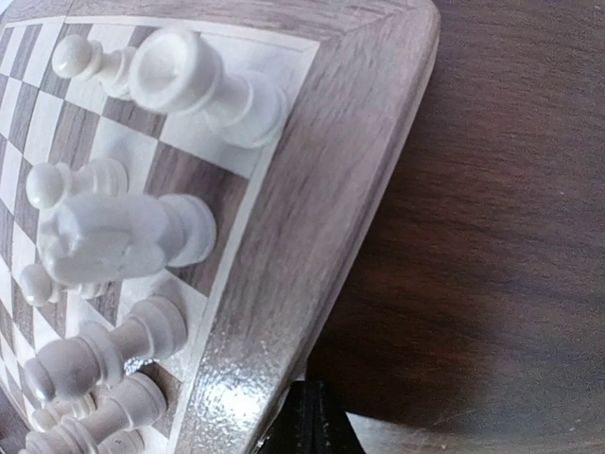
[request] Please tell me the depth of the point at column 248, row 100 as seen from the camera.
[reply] 7.2 centimeters.
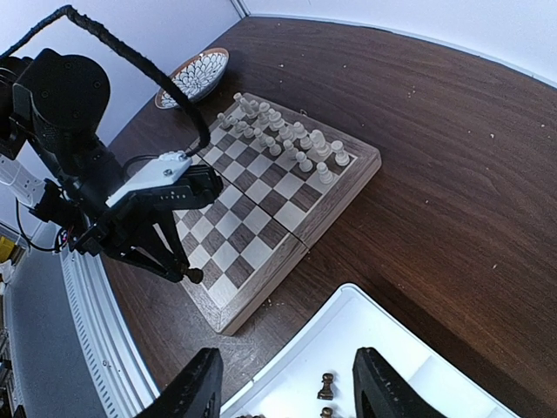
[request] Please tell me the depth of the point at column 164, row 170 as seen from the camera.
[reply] 21.4 centimeters.
